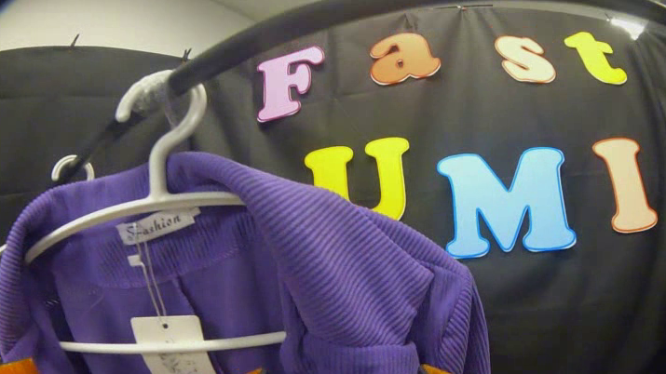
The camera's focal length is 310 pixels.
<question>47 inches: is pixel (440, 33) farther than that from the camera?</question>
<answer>no</answer>
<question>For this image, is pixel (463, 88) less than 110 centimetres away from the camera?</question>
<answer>yes</answer>
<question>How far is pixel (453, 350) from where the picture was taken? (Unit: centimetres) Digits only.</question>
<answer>13.8</answer>
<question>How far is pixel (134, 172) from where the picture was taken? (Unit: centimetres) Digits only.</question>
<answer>15.8</answer>
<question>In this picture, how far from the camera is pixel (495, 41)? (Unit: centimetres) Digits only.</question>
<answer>77.9</answer>
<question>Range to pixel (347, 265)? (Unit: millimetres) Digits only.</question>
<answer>135</answer>
